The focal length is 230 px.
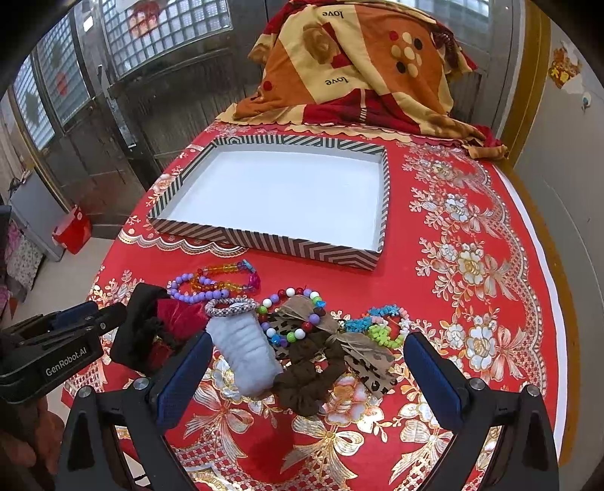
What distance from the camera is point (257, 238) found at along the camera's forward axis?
25.5cm

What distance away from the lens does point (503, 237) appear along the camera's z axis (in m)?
0.271

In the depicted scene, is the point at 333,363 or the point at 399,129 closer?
the point at 333,363

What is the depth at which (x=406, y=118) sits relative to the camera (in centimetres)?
43.1

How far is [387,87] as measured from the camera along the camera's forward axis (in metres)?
0.403

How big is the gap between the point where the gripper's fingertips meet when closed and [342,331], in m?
0.092

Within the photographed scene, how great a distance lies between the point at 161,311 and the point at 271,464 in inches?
7.66

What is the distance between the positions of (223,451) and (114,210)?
6.254 feet

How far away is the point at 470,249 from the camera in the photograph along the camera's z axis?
0.866 feet

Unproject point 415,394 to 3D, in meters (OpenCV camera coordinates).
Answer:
(0.108, 0.122, 0.183)

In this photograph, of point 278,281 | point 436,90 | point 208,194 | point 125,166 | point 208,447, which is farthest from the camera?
point 125,166

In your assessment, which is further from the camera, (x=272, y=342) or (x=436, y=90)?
(x=436, y=90)

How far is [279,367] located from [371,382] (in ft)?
0.271

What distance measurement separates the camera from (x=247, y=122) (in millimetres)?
494

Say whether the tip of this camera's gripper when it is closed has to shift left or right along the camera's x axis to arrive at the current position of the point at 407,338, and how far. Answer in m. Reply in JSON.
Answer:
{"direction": "right", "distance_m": 0.051}

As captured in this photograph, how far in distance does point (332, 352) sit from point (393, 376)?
0.068 metres

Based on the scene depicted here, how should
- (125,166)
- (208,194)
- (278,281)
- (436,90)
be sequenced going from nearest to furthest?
(278,281) < (208,194) < (436,90) < (125,166)

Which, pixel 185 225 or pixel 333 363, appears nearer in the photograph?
pixel 333 363

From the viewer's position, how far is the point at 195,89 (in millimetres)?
636

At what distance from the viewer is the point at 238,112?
1.627 ft

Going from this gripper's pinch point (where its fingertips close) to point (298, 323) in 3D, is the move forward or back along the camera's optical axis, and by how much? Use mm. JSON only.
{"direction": "forward", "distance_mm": 92}

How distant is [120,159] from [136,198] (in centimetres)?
33.5

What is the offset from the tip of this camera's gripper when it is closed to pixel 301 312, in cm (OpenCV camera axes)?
(-0.3, 0.4, 8.3)

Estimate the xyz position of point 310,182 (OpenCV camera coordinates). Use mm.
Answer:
(9, -132, 340)

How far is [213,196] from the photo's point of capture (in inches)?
13.47

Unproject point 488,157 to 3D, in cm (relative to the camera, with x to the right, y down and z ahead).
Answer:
(45.3, -27.2, 39.1)

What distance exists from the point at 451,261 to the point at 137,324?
38.4cm
